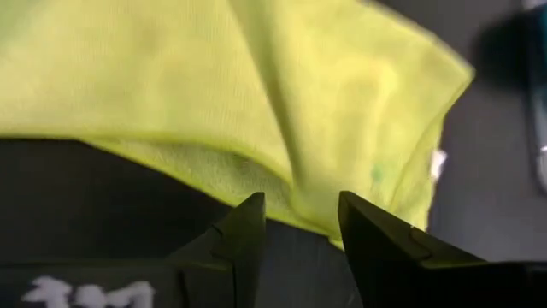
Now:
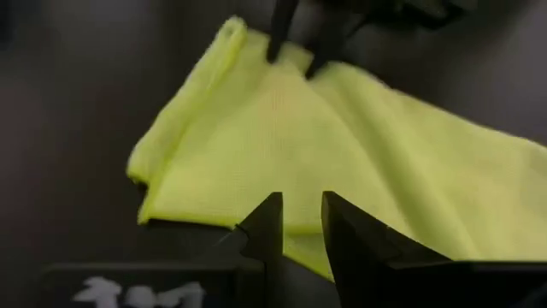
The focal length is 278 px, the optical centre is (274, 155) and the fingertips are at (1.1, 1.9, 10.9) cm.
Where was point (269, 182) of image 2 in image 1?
[123, 85]
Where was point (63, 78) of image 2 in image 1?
out of view
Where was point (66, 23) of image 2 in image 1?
out of view
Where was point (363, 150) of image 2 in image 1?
[244, 39]
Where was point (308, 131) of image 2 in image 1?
[181, 10]
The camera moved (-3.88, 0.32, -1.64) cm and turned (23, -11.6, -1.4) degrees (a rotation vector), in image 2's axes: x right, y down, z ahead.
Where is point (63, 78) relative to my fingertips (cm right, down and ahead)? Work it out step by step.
In image 1: out of view, so can't triangulate
Estimated depth ≈ 18.7 cm
Right of the camera ≈ -14.4 cm
Down from the camera ≈ -5.3 cm
Offset = (right, down, depth) - fingertips = (-14.4, -5.3, 18.7) - (1.1, 1.9, 10.9) = (-15.5, -7.2, 7.8) cm
If I closed now, would that point be between the fingertips? no
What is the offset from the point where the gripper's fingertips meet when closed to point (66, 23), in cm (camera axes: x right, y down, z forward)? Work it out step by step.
In image 1: out of view, so can't triangulate
Estimated depth ≈ 20.8 cm
Right of the camera ≈ -15.8 cm
Down from the camera ≈ -10.0 cm
Offset = (right, down, depth) - fingertips = (-15.8, -10.0, 20.8) - (1.1, 1.9, 10.9) = (-16.9, -11.9, 9.9) cm
If I closed now, would that point be between the fingertips? no
